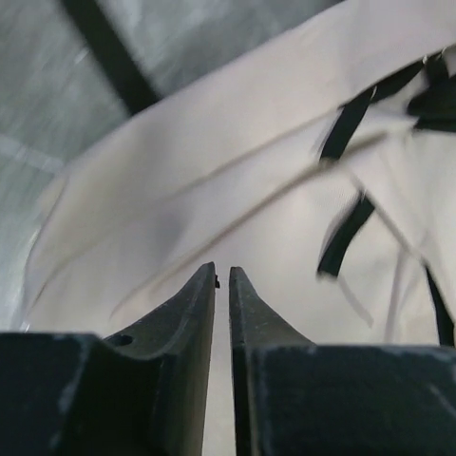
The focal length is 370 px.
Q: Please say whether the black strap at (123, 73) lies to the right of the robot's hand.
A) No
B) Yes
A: A
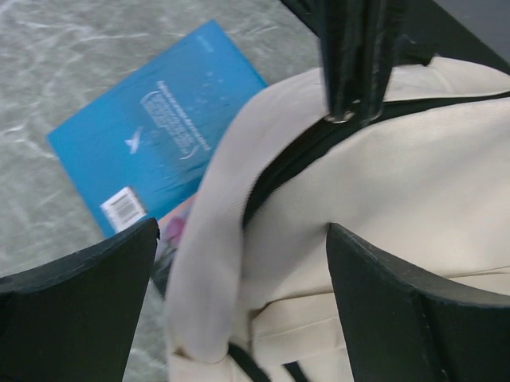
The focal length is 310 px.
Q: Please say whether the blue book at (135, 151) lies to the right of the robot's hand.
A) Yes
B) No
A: B
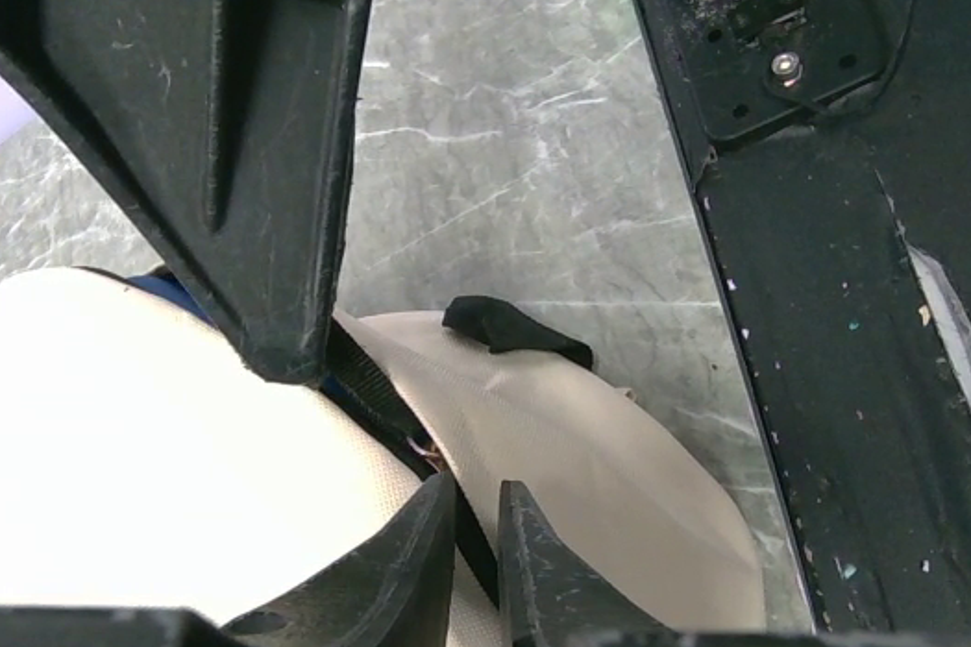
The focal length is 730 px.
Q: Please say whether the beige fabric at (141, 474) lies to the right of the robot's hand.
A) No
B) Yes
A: A
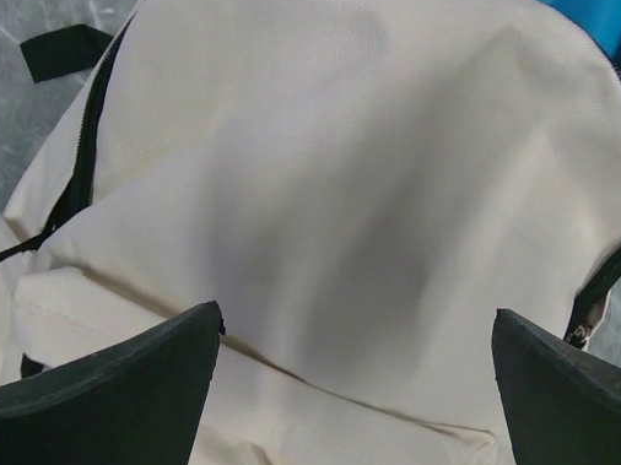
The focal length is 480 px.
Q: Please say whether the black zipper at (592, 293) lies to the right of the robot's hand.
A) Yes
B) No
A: A
